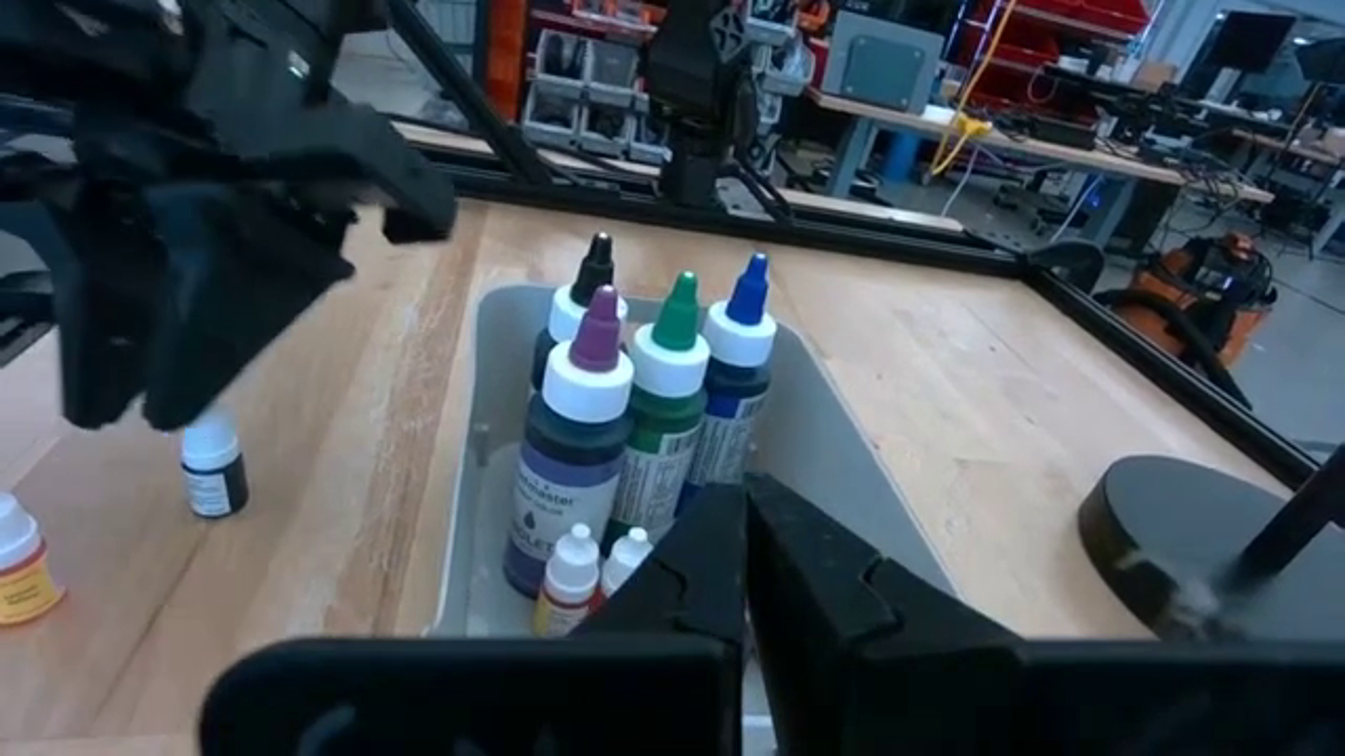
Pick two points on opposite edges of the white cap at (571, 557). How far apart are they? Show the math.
Real size: about 2.6 cm
Edges: (571, 526), (571, 603)
Apparent size = 603 - 526 = 77 px
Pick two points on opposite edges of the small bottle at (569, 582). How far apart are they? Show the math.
Real size: about 1.7 cm
Edges: (545, 576), (596, 589)
Apparent size = sqrt((596 - 545)^2 + (589 - 576)^2) = 53 px
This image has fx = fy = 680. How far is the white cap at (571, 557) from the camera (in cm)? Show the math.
Distance = focal length * real size / apparent size = 680 * 2.6 / 77 = 23.0 cm
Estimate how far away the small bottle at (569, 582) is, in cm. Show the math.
Distance = focal length * real size / apparent size = 680 * 1.7 / 53 = 21.8 cm
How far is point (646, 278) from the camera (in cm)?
50.9
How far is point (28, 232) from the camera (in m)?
0.223
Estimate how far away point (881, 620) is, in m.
0.062
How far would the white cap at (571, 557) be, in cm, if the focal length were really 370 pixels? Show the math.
Distance = focal length * real size / apparent size = 370 * 2.6 / 77 = 12.5 cm
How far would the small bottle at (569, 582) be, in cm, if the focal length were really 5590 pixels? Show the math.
Distance = focal length * real size / apparent size = 5590 * 1.7 / 53 = 179.3 cm
